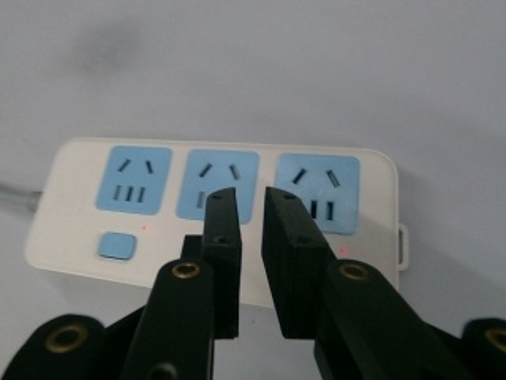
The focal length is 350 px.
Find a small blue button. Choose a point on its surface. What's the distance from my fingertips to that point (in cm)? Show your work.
Where the fingertips would meet: at (241, 209), depth ≈ 11.2 cm
Small blue button: at (117, 244), depth ≈ 15.4 cm
Ahead = object depth - fingertip depth = 15.4 - 11.2 = 4.2 cm
Right of the fingertips ≈ -5.2 cm
Down from the fingertips ≈ 1.8 cm
Total distance = √(ahead² + right² + down²) = √(4.2² + (-5.2)² + 1.8²) = 6.9 cm
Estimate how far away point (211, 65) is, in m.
0.216
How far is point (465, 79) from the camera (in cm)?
17.1
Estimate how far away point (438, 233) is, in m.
0.151
